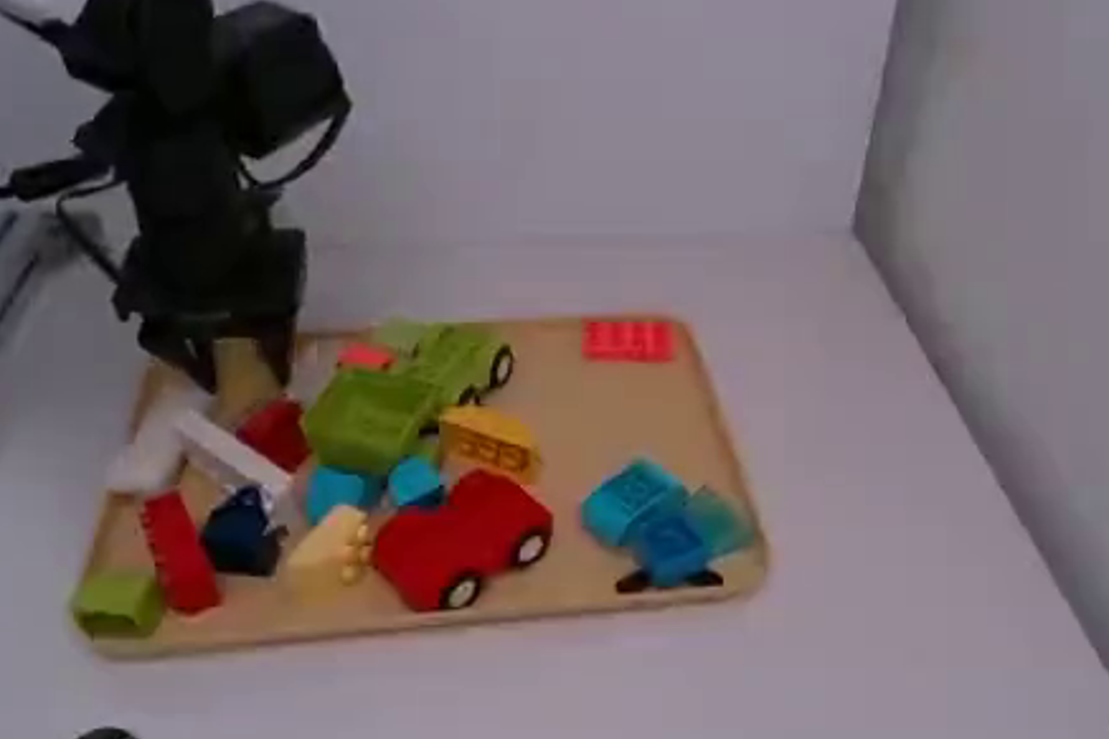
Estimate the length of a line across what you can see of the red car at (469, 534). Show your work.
True span ≈ 9.0 cm
Edges: (394, 584), (530, 495)
Apparent span = sqrt((530 - 394)^2 + (584 - 495)^2) = 163 px
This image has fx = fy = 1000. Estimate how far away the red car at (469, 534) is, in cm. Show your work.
Depth = focal length * true span / apparent span = 1000 * 9.0 / 163 = 55.2 cm
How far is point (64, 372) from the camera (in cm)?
68.1
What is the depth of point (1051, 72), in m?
0.603
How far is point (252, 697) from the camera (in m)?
0.496
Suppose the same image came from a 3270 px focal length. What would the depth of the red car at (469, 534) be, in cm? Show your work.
Depth = focal length * true span / apparent span = 3270 * 9.0 / 163 = 180.6 cm
